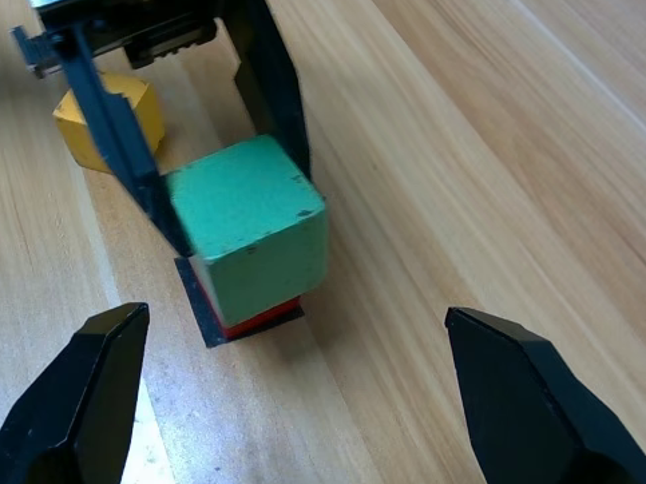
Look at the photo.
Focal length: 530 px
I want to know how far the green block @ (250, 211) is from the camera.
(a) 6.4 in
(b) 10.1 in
(a)
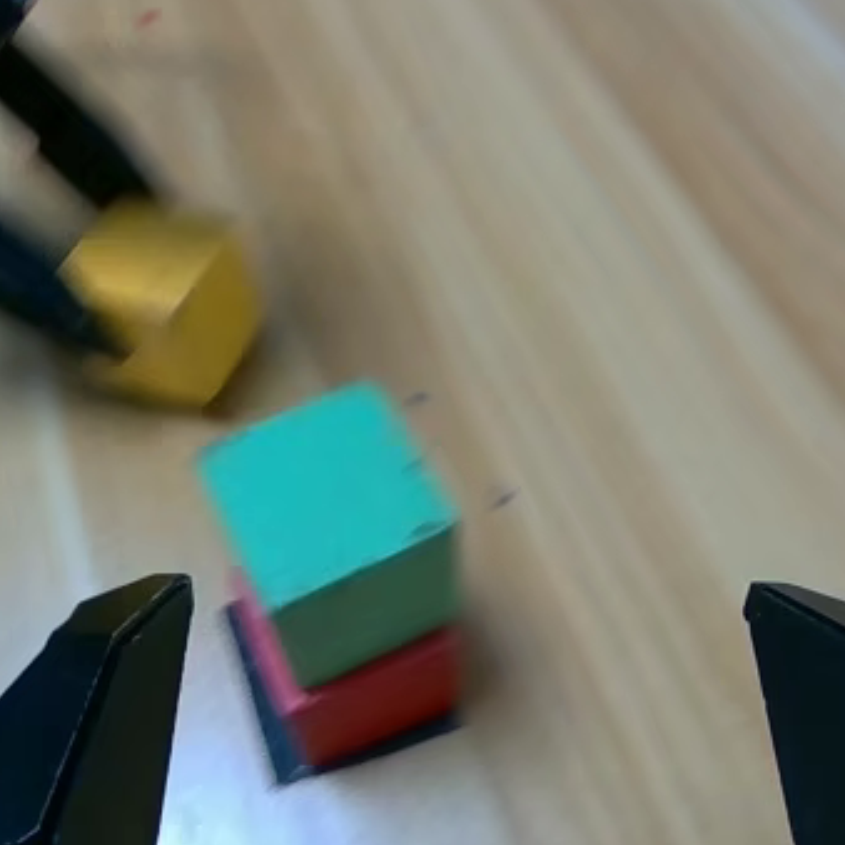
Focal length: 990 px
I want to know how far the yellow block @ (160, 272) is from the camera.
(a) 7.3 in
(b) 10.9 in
(b)
